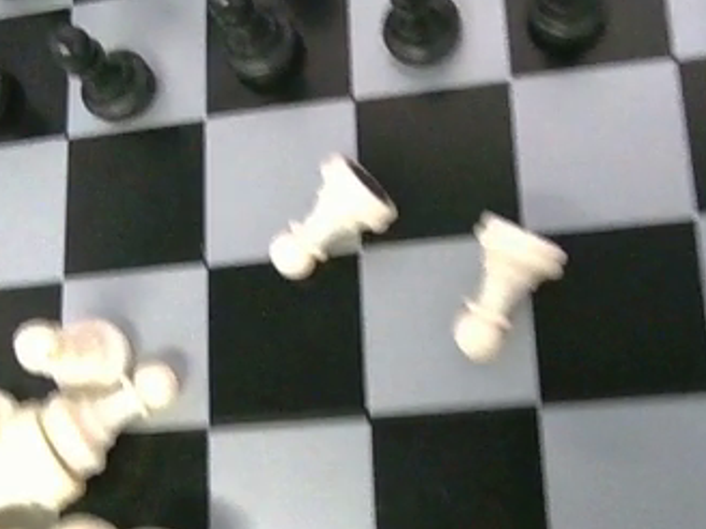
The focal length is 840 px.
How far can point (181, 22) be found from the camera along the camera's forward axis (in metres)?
0.186

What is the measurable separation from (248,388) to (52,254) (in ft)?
0.173

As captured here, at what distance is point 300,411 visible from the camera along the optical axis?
160 mm

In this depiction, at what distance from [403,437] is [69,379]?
64mm

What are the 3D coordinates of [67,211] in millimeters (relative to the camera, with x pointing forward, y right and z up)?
(182, -60, 11)

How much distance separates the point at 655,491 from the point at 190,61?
127mm

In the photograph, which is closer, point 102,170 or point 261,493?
point 261,493

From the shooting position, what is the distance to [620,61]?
0.532 feet

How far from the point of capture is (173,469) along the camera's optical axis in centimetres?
16.3

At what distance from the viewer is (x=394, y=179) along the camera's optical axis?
6.56 inches

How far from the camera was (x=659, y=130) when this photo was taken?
15.7 centimetres

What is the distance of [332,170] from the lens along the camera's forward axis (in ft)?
0.508

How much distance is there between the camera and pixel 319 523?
0.154 meters

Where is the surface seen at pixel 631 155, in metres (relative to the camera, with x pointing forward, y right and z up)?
(0.157, 0.053, 0.021)

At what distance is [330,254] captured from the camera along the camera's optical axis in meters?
0.166

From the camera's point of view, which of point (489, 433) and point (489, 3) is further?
point (489, 3)

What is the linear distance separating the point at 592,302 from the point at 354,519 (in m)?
0.059

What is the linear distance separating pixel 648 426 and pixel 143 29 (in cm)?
13.4

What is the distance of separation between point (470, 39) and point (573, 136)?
2.9cm

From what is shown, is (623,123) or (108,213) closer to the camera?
(623,123)

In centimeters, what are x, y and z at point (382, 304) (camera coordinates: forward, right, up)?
(16.1, 0.6, -0.8)
